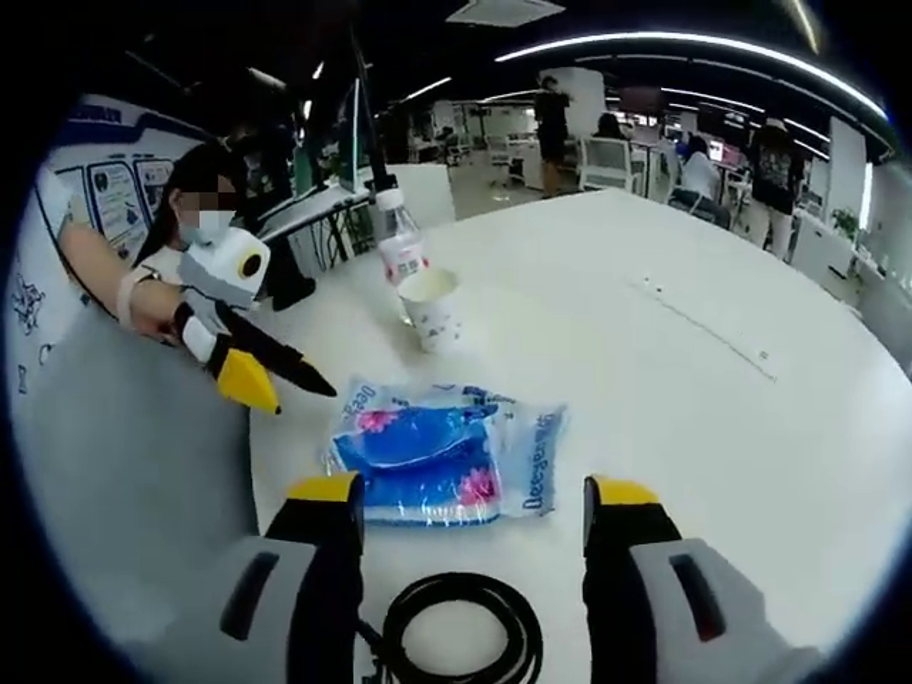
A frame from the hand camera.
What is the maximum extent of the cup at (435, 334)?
9.8 centimeters.
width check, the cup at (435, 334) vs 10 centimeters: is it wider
No.
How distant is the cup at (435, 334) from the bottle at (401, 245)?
11.2 centimeters.
